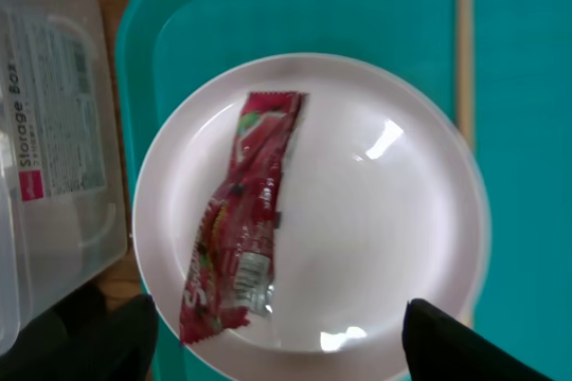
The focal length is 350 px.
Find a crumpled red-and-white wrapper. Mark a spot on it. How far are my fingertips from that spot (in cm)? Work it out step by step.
Where the fingertips would meet: at (278, 313), depth: about 9.5 cm
Crumpled red-and-white wrapper: at (238, 221), depth: about 18.2 cm
Ahead = object depth - fingertip depth = 18.2 - 9.5 = 8.7 cm
Right of the fingertips: about -2.2 cm
Down from the fingertips: about -1.8 cm
Straight-line distance = sqrt(ahead^2 + right^2 + down^2) = sqrt(8.7^2 + (-2.2)^2 + (-1.8)^2) = 9.2 cm
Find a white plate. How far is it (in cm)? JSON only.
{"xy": [367, 212], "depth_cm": 19.3}
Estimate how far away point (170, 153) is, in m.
0.19
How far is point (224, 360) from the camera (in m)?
0.20
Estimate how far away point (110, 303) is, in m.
0.23
